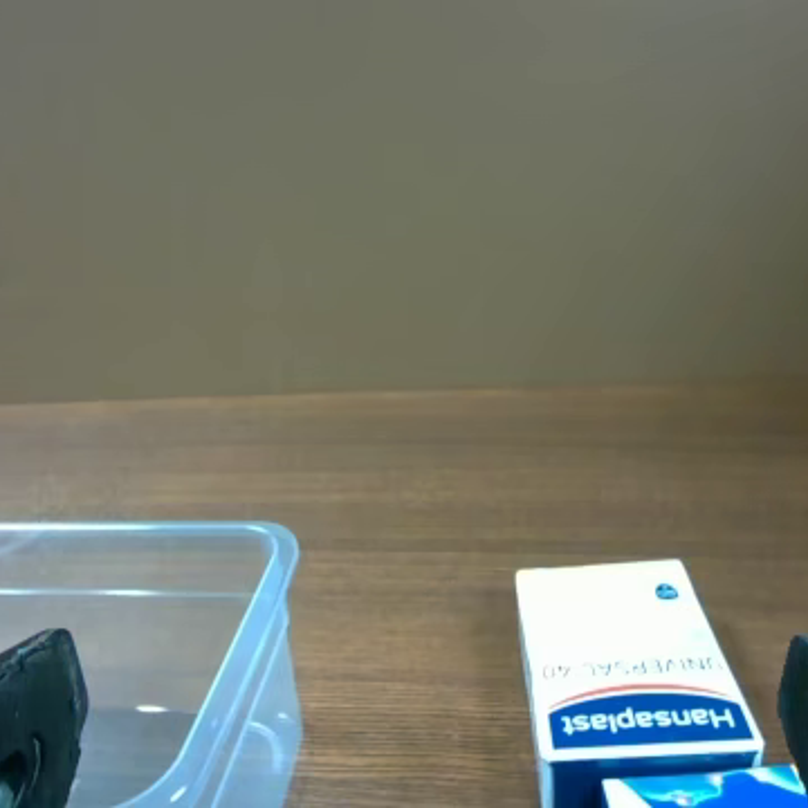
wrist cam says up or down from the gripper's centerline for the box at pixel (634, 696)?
down

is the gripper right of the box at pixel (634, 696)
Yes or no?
no

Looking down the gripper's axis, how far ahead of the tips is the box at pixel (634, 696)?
13.6 centimeters

